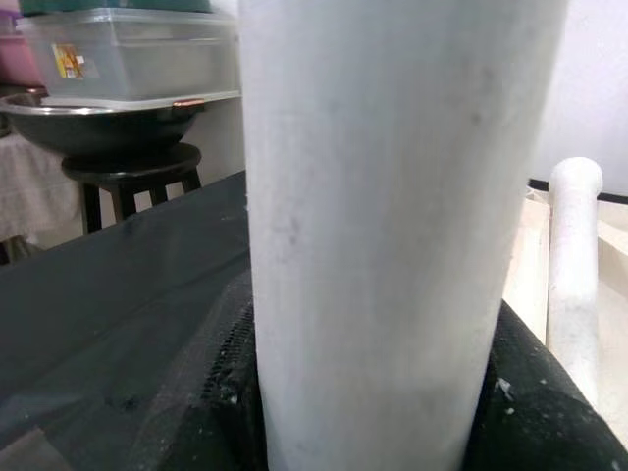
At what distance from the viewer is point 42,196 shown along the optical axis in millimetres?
900

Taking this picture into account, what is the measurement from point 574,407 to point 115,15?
71.4 cm

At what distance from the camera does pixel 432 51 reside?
1.88 inches

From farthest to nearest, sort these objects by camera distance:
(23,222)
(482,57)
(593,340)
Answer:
(23,222)
(593,340)
(482,57)

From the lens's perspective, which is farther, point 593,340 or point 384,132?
point 593,340

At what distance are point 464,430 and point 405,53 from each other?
0.055 m

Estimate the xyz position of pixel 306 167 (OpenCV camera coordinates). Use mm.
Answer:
(-1, -9, 54)

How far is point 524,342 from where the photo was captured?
6.3 centimetres

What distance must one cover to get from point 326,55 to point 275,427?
5.4 cm

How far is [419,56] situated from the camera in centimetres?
4.8

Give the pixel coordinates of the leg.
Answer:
(392, 225)

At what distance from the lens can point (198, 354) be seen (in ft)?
0.207

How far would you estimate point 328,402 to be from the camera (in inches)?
2.18

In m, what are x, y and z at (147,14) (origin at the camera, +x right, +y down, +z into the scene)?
(-0.262, -0.341, 0.619)

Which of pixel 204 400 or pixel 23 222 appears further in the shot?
pixel 23 222

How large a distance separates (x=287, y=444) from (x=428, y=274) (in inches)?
1.31

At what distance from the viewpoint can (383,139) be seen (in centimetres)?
5.2

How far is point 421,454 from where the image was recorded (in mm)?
57
